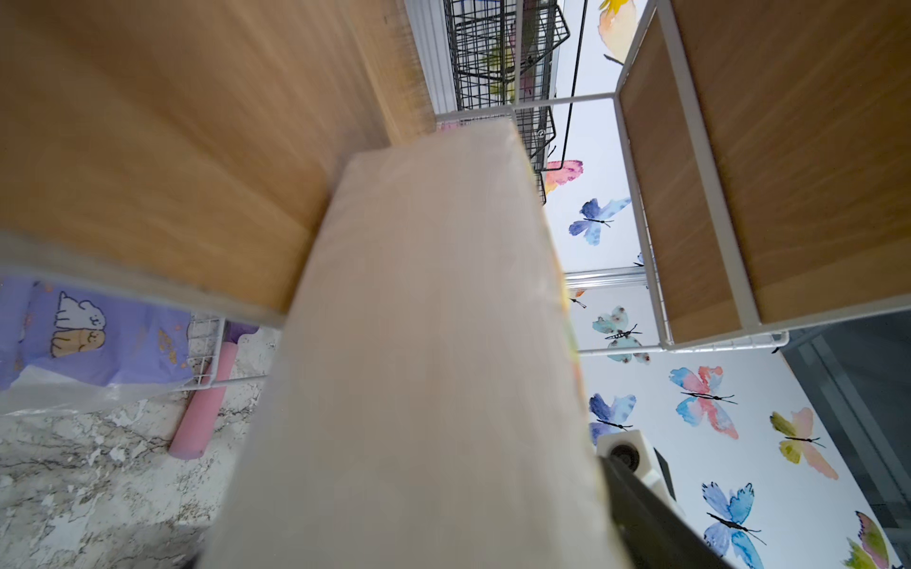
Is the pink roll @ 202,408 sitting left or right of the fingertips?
left

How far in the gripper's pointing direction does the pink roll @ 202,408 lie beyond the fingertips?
~15.4 cm

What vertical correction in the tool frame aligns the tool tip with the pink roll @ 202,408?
13.6 cm down

